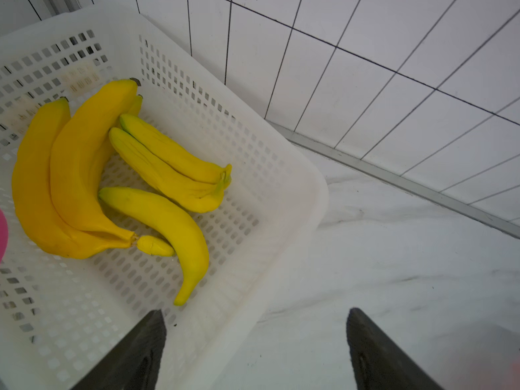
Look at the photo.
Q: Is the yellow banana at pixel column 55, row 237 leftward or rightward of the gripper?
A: The answer is left.
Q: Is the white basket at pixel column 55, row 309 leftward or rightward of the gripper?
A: The answer is left.
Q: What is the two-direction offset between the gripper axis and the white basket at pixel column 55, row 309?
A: The sideways and vertical offset from the gripper's axis to the white basket at pixel column 55, row 309 is 157 millimeters to the left and 75 millimeters down.
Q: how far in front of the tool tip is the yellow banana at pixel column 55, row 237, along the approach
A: It's 111 millimeters.
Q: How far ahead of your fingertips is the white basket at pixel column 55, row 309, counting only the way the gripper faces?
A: Something like 60 millimeters.
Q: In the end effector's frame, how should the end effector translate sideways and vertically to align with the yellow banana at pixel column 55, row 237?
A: You'd move 184 millimeters to the left and 45 millimeters down.
